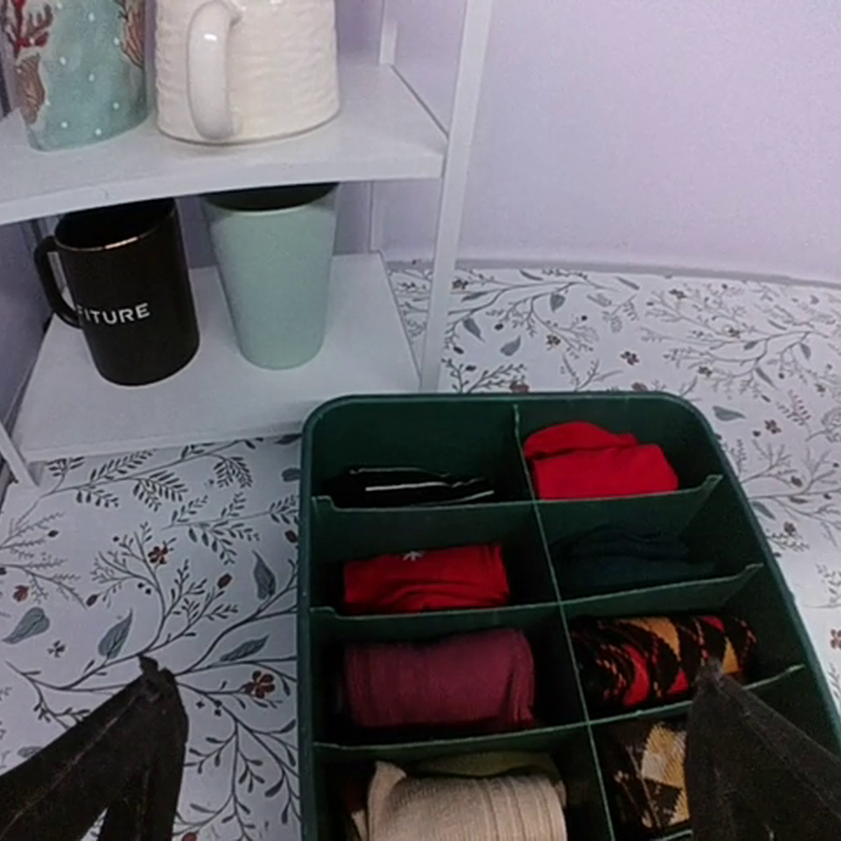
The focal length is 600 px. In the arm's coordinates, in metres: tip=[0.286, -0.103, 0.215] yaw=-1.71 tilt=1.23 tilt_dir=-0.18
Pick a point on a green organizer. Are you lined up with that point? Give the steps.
Green organizer: at (468, 437)
Where the gripper would land, going straight down: (393, 811)
Error right in the image ≈ 0.036 m
Error up in the image ≈ 0.200 m
Image right, in the arm's axes = (cos(yaw), sin(yaw)) = (cos(-1.71), sin(-1.71)) = (-0.139, -0.990)
Image up, in the arm's axes = (-sin(yaw), cos(yaw)) = (0.990, -0.139)
Move = error right × image right + error up × image up = 0.036 × (-0.139, -0.990) + 0.200 × (0.990, -0.139) = (0.193, -0.063) m
Goal = tip + move = (0.286, -0.103) + (0.193, -0.063) = (0.479, -0.166) m
Distance to move = √(0.193² + (-0.063)²) = 0.203 m
Lined up (within 0.02 m)? 0.203 ≥ 0.02, so no
